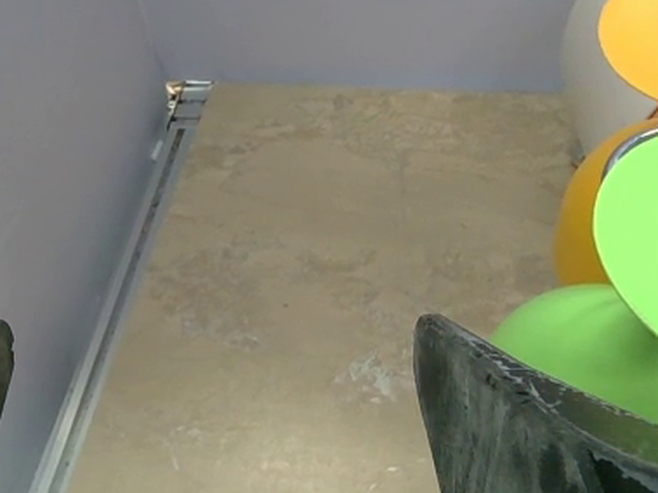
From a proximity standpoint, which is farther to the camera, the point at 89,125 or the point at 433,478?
the point at 89,125

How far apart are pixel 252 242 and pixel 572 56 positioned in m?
0.314

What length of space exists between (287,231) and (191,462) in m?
0.227

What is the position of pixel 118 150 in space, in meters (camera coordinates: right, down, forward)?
(-0.213, -0.097, 0.662)

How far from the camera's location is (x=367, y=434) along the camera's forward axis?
20.17 inches

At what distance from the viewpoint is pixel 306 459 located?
502mm

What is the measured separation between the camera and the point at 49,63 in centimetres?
52.1

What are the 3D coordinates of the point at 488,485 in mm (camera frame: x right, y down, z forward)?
(25, 37, 110)

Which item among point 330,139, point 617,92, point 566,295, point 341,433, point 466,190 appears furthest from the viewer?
point 330,139

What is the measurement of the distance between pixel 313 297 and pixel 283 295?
0.084ft

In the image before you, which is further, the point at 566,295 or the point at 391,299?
the point at 391,299

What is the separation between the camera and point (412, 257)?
1.993 ft

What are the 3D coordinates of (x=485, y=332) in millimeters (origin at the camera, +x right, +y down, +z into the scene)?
(123, 68, 560)

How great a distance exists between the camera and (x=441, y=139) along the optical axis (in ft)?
2.277

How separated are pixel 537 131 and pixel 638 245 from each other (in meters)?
0.536

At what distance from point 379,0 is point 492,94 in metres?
0.158

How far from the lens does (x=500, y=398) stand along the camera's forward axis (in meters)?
0.104

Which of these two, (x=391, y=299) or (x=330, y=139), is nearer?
(x=391, y=299)

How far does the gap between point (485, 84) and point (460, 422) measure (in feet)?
2.194

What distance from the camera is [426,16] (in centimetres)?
68.6

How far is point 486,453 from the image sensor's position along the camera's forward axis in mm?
110

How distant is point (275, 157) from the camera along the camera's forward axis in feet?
2.264

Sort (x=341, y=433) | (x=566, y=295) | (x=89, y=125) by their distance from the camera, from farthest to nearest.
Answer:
1. (x=89, y=125)
2. (x=341, y=433)
3. (x=566, y=295)
